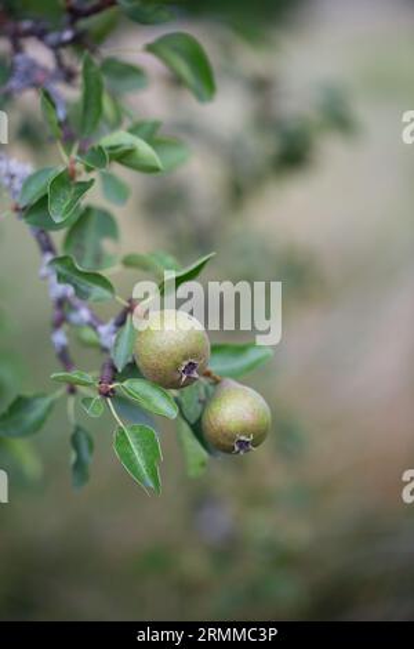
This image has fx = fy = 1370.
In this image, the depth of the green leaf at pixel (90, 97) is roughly 696 mm.
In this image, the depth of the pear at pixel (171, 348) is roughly 594 mm.
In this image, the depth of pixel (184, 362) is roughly 600 mm.
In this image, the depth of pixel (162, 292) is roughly 629 mm.
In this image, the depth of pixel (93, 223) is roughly 724 mm.
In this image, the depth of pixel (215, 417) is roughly 620 mm.
